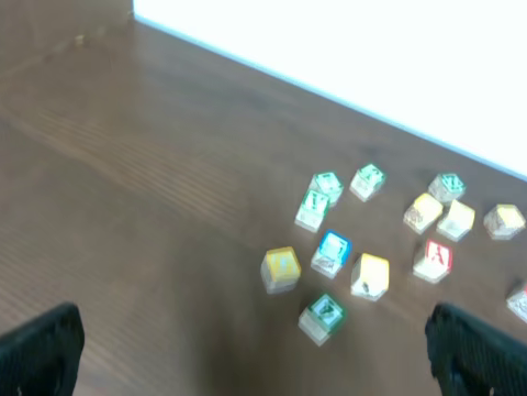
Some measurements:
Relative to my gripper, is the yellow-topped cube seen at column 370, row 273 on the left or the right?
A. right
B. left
A
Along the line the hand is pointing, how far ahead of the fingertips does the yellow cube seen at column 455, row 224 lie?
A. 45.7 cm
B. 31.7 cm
B
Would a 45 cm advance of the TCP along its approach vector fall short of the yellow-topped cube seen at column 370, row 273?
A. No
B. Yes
A
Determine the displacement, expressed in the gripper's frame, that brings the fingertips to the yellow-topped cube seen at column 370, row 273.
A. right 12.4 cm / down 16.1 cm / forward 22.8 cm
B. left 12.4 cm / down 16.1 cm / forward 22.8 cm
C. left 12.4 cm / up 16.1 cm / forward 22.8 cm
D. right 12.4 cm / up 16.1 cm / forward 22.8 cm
A
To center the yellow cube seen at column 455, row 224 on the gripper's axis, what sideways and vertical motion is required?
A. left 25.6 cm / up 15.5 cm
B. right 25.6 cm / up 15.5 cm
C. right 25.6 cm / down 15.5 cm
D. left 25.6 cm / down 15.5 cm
C
